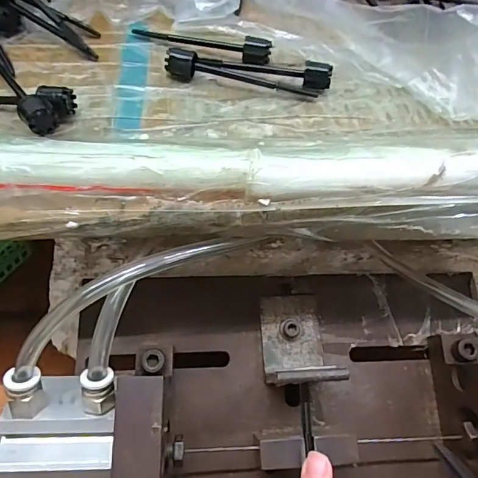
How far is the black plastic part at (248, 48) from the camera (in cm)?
26.8
